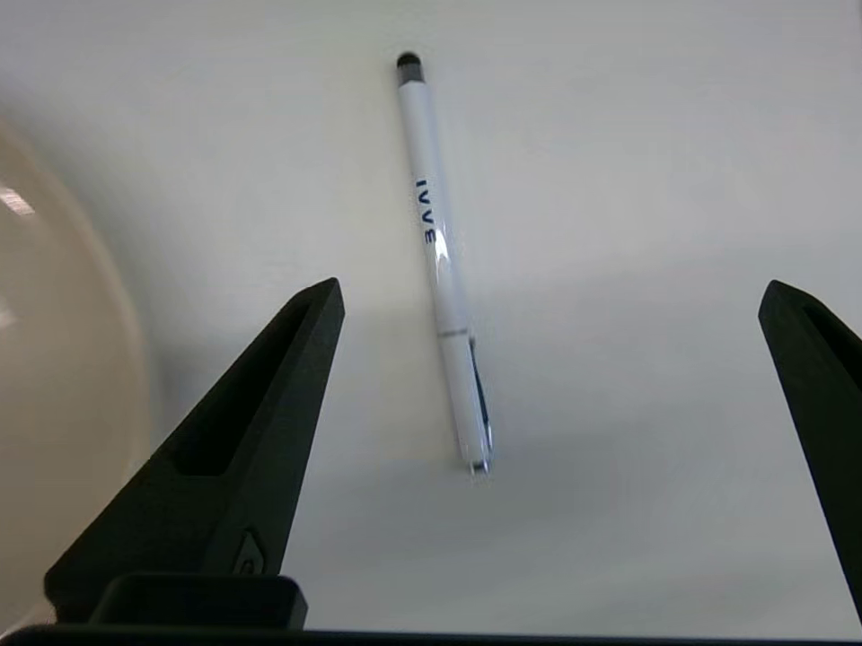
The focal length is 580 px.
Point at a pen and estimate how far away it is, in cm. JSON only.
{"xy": [452, 324], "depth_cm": 23.4}
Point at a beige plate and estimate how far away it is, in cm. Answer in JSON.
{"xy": [33, 379], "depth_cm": 21.1}
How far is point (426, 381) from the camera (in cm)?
24.0
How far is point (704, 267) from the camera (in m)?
0.26
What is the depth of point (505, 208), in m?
0.24
